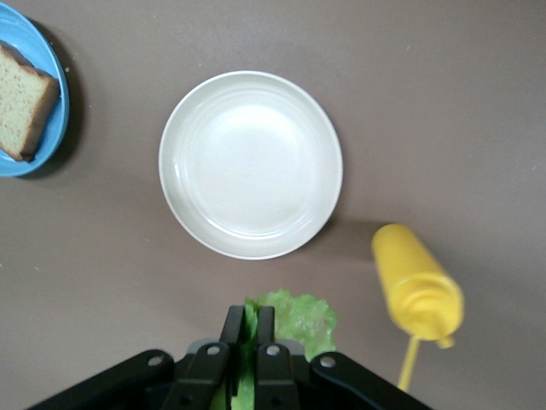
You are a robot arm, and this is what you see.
### Hey, which is nearer the camera, the lettuce leaf located at column 299, row 319 or point column 181, row 23?
[A] the lettuce leaf located at column 299, row 319 [B] point column 181, row 23
[A]

### Hey, which is nearer the camera, point column 42, row 303 or point column 484, row 125?
[A] point column 42, row 303 [B] point column 484, row 125
[B]

### Hey, which is nearer the camera, point column 70, row 149 or point column 402, row 199?
[A] point column 70, row 149 [B] point column 402, row 199
[B]

### Hey, which is nearer the camera, point column 191, row 373 or point column 47, row 116?
[A] point column 191, row 373 [B] point column 47, row 116
[A]

### Let me check the distance from the lettuce leaf located at column 299, row 319 to point column 181, row 23.
[A] 33.9 centimetres [B] 18.3 centimetres
[A]

